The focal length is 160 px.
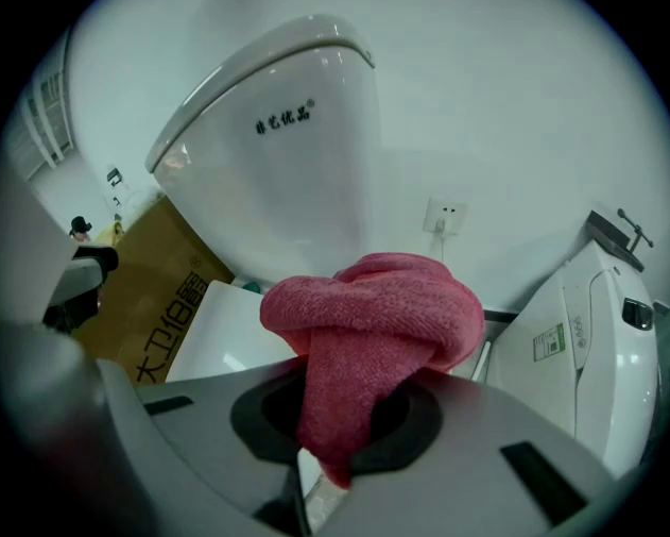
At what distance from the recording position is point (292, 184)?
126 mm

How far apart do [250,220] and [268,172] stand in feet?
0.263

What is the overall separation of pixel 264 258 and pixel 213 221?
101 mm

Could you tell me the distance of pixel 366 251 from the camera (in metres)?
0.179

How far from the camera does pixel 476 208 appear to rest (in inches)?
10.07

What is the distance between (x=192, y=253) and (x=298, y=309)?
469mm

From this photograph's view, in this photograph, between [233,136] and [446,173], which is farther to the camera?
[446,173]

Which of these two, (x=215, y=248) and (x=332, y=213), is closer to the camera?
(x=332, y=213)

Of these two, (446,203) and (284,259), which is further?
(446,203)

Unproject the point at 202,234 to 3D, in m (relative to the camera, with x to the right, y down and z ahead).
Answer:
(-0.268, -0.069, 0.268)

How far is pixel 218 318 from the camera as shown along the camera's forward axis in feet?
0.890

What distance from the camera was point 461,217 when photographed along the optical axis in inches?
11.20

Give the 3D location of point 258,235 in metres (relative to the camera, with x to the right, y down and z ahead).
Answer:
(-0.103, -0.044, 0.202)

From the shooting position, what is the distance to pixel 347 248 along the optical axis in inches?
6.73

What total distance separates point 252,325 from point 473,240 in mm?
504

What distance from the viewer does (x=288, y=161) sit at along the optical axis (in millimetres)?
110

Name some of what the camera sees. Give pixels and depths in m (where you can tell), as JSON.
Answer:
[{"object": "lid", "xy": [226, 326], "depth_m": 0.255}, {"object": "cloth", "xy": [368, 306]}]

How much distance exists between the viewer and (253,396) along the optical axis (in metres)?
0.051
